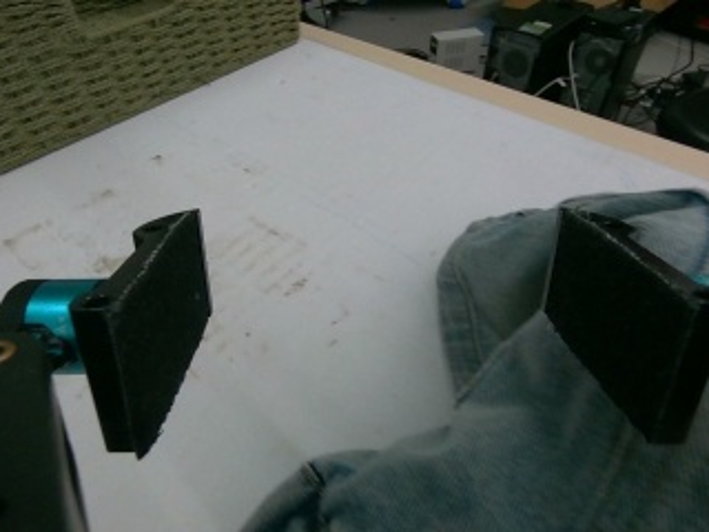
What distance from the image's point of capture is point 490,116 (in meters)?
0.413

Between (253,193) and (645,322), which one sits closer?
(645,322)

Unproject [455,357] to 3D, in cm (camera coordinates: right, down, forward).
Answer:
(4.9, 4.5, 23.6)

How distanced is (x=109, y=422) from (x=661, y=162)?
423mm

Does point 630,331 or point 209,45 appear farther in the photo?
point 209,45

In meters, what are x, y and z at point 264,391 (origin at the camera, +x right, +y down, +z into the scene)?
(-0.043, 0.059, 0.227)

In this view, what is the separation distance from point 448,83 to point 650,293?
432mm

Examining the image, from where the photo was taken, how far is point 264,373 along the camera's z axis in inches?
9.19

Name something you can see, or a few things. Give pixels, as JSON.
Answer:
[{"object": "denim", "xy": [535, 442]}]

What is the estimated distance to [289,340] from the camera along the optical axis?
0.247 m

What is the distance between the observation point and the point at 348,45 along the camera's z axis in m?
0.528

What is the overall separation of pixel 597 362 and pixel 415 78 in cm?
42.1

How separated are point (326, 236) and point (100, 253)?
5.51 inches

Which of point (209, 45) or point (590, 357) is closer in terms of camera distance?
point (590, 357)

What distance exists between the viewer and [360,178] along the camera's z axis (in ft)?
1.142

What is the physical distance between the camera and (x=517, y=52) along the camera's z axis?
1471 millimetres

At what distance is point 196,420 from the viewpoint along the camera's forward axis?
21.6 cm

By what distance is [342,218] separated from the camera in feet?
1.036
